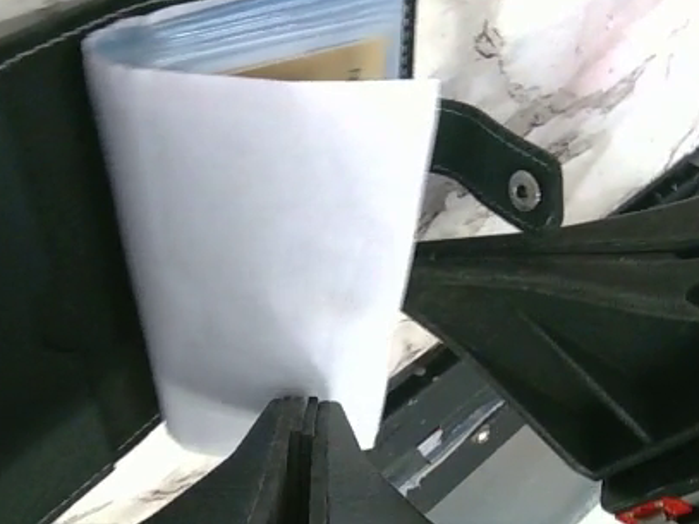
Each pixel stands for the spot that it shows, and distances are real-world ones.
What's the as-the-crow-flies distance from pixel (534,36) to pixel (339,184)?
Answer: approximately 0.12 m
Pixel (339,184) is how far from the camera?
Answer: approximately 0.12 m
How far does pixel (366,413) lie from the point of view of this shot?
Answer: approximately 0.16 m
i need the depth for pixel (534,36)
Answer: approximately 0.21 m
